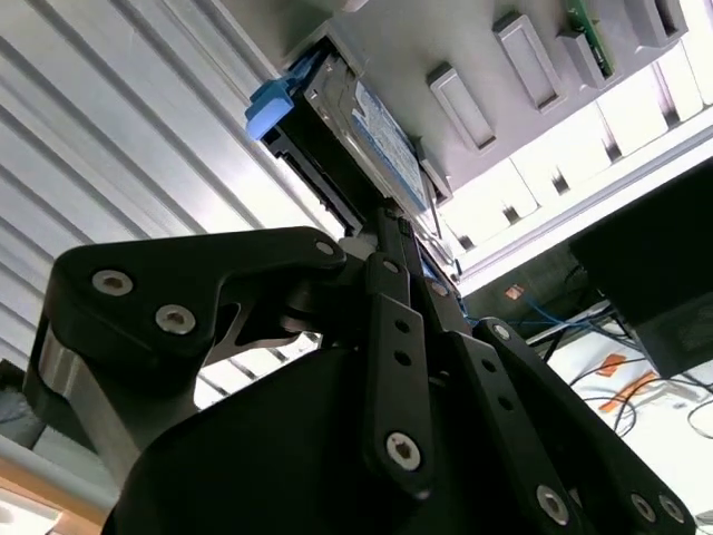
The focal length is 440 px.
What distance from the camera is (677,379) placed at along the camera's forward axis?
136.7 cm

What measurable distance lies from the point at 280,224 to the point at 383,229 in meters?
0.206

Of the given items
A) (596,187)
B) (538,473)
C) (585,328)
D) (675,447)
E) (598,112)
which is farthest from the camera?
(675,447)

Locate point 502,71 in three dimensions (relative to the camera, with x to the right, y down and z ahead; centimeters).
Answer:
(9.1, -11.9, 27.0)

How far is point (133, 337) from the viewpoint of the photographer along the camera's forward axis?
68 mm

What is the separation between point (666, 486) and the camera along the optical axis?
0.086 m

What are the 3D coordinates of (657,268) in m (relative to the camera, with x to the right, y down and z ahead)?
(0.697, 0.007, 1.006)

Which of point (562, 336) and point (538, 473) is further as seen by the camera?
point (562, 336)

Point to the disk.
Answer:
(373,127)

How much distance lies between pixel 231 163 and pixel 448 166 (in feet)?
0.504

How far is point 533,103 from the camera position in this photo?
0.277 meters

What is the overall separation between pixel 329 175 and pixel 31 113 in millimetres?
266

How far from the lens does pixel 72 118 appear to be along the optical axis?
300 millimetres

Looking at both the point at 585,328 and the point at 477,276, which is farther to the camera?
the point at 585,328

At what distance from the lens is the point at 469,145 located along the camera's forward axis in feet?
0.941

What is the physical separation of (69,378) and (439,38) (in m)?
0.263

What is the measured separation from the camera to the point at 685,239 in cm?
100.7

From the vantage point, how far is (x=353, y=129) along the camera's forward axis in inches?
6.53
